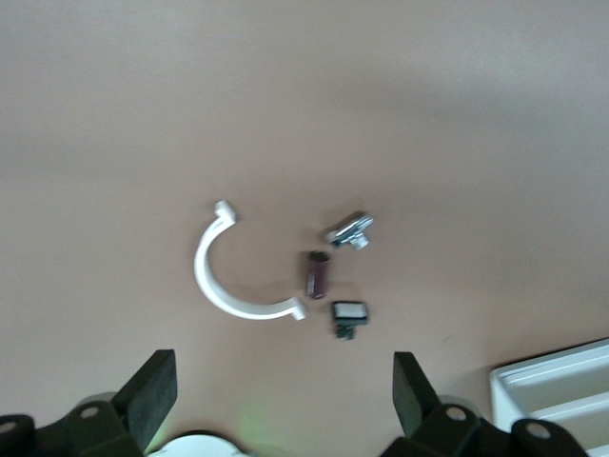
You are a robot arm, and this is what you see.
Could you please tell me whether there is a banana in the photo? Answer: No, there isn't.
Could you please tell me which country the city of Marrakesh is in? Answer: Marrakesh is in Morocco.
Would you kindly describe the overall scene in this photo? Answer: A few small items lie on a plain beige surface, including a white curved piece, a shiny metallic fitting, a dark cylinder and a small dark part with a pale rectangular face. Black gripper fingers reach in from the bottom edge. Part of a white tray-like container is at the lower right, and a white rounded object is partly visible at the bottom.
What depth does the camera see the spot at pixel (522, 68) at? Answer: 41.4 cm
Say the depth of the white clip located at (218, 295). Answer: 50.6 cm
